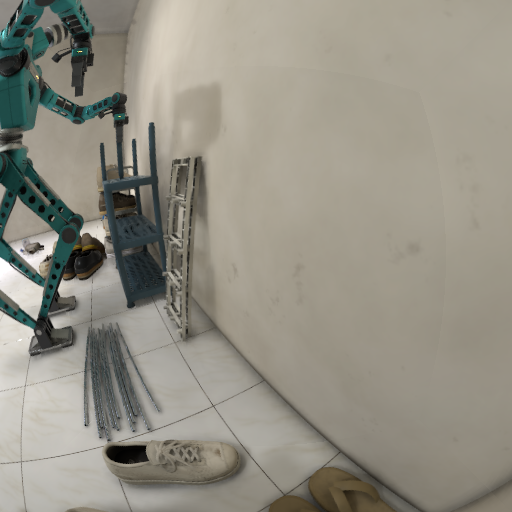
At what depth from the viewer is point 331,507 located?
0.268m

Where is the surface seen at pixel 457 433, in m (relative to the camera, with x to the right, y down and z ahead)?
(0.279, 0.245, 0.184)

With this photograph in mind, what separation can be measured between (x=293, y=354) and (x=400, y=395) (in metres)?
0.249

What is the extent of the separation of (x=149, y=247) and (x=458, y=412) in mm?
1822

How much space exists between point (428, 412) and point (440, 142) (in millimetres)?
345

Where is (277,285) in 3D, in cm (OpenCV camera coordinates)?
(4.2, 5.8, 47.4)

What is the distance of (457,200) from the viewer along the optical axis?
177 millimetres

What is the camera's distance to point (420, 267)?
9.04 inches

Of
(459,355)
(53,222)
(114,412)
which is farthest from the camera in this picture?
(53,222)

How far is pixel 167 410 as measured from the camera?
0.519 m

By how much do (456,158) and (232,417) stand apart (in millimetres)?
665

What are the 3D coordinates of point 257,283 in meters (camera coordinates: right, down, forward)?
(0.003, 0.061, 0.537)

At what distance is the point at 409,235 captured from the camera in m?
0.234

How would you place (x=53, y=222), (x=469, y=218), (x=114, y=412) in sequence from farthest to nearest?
1. (x=53, y=222)
2. (x=114, y=412)
3. (x=469, y=218)

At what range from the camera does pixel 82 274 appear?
45.44 inches

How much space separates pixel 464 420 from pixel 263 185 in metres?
0.505

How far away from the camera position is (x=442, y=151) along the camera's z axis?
0.176m

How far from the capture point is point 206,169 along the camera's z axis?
627 mm

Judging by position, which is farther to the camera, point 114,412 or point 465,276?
point 114,412

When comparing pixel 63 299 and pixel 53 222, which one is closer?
pixel 53 222

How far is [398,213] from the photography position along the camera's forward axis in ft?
0.787

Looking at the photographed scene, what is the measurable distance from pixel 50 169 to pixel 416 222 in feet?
11.282

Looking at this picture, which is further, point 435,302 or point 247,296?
point 247,296
